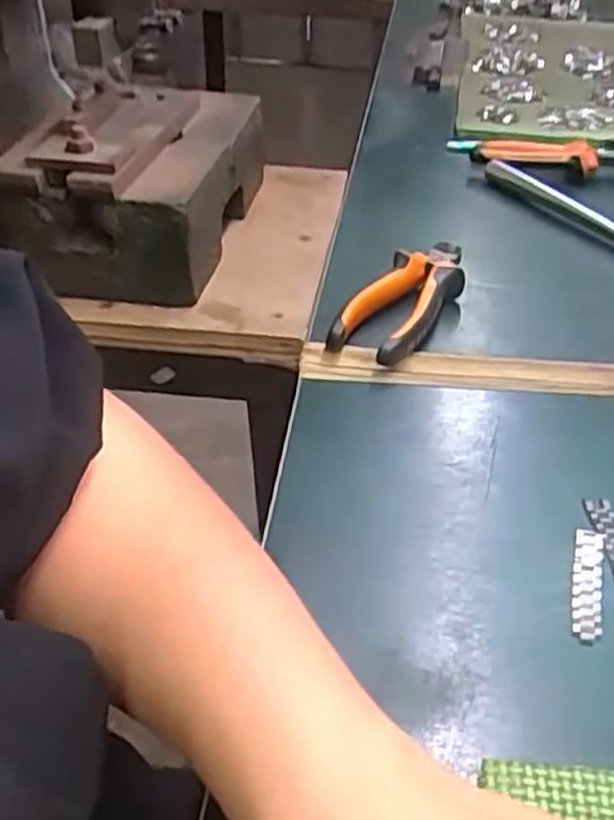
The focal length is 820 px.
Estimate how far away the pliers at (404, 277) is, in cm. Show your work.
Edge pixels: (443, 242), (337, 352)
Actual size across the line of sight ≈ 10.2 cm
Apparent size = √((443 − 337)² + (352 − 242)²) = 153 px
Distance from the camera = focal length × actual size ÷ apparent size = 820 × 10.2 ÷ 153 = 54.7 cm
